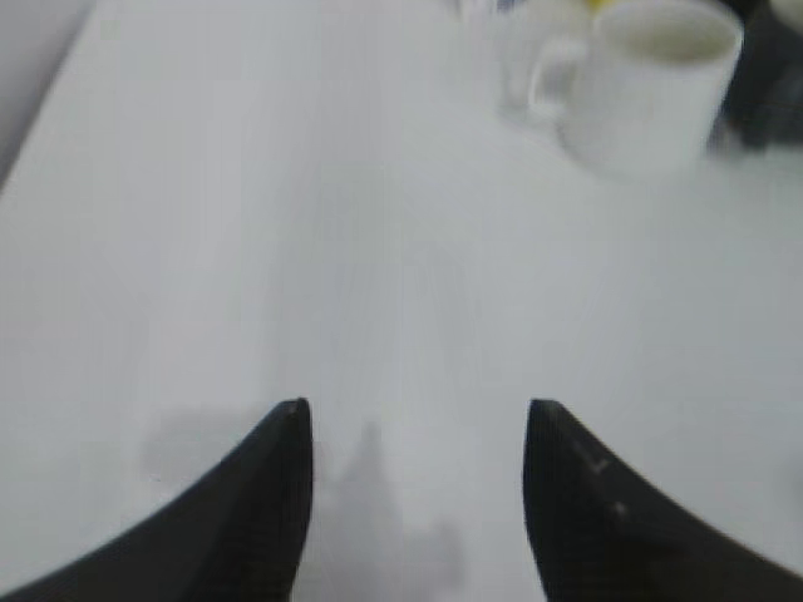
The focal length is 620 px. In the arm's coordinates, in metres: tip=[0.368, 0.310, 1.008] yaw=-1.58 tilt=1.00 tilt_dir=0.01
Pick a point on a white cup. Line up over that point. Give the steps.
White cup: pixel (653, 78)
Spot straight below the gripper: (417, 599)
Gap right in the image ≈ 0.130 m
Gap up in the image ≈ 0.240 m
Image right, in the arm's axes = (cos(yaw), sin(yaw)) = (cos(-1.58), sin(-1.58)) = (-0.009, -1.000)
Image up, in the arm's axes = (-sin(yaw), cos(yaw)) = (1.000, -0.009)
Move = gap right * image right + gap up * image up = 0.130 * (-0.009, -1.000) + 0.240 * (1.000, -0.009) = (0.239, -0.132) m
Target = tip + move = (0.368, 0.310) + (0.239, -0.132) = (0.607, 0.178) m
Length of the move = sqrt(0.239^2 + (-0.132)^2) = 0.273 m
Already lined up (within 0.02 m)? 0.273 >= 0.02, so no
